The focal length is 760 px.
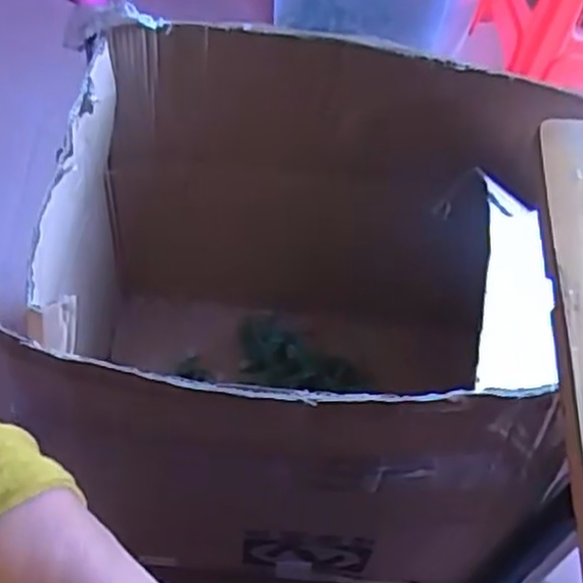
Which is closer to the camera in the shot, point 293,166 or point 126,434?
point 126,434

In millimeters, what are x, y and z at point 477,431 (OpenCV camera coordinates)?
(164, 125, 677)

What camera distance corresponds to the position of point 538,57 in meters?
1.697

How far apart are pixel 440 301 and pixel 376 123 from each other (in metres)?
0.356

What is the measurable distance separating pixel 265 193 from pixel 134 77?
30.5cm

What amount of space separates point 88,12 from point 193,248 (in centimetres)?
45.4

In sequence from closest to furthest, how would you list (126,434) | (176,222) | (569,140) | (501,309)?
(569,140) < (126,434) < (501,309) < (176,222)

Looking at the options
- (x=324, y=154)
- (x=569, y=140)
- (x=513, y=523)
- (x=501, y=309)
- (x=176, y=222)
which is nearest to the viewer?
(x=569, y=140)

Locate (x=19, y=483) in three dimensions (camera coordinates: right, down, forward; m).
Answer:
(-0.122, 0.086, 0.330)

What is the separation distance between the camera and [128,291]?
1.333 meters

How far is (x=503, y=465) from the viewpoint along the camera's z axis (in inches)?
28.70

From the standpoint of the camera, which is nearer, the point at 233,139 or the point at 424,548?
the point at 424,548

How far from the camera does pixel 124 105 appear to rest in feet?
3.350

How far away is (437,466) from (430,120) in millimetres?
504

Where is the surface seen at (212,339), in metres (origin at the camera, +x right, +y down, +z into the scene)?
(-0.132, 0.082, 1.267)

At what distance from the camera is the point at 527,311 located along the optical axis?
975 millimetres

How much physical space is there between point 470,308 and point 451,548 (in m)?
0.529

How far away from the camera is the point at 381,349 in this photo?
136.4 centimetres

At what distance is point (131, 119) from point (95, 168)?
0.099m

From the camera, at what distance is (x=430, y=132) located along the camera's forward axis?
41.41 inches

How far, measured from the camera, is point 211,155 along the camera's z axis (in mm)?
1151

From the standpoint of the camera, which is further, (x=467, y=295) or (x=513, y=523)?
(x=467, y=295)

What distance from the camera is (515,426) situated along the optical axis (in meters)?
0.683
